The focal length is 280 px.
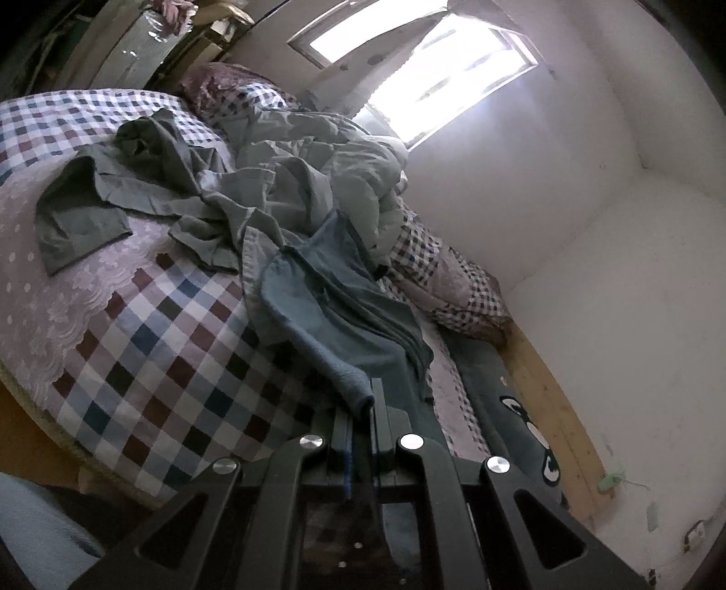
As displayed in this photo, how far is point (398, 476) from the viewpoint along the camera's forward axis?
7.0 centimetres

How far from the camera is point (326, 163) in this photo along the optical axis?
729mm

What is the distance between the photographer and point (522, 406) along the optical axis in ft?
3.305

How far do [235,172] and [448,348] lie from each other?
1.217 meters

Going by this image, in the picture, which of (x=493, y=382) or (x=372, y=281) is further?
(x=493, y=382)

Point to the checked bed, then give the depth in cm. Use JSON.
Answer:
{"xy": [150, 336], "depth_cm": 21.8}

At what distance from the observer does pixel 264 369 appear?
30.7cm

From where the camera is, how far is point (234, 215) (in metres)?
0.371

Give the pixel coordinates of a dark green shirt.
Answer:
(105, 200)

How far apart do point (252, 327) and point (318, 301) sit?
5.80 inches

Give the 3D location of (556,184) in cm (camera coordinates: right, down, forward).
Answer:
(131.7, -86.1, 135.5)

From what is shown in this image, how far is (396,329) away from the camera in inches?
22.63

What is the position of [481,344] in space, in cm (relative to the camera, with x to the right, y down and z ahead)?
(64.3, 15.5, 135.4)

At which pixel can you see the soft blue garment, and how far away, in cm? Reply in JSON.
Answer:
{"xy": [345, 309], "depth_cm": 50.9}

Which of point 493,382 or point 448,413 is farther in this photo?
point 493,382

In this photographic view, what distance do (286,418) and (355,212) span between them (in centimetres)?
55.2

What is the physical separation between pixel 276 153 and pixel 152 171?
16.72 inches

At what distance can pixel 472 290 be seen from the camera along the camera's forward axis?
4.144 ft

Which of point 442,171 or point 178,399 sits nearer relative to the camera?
point 178,399

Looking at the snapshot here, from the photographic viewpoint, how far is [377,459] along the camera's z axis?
74 mm
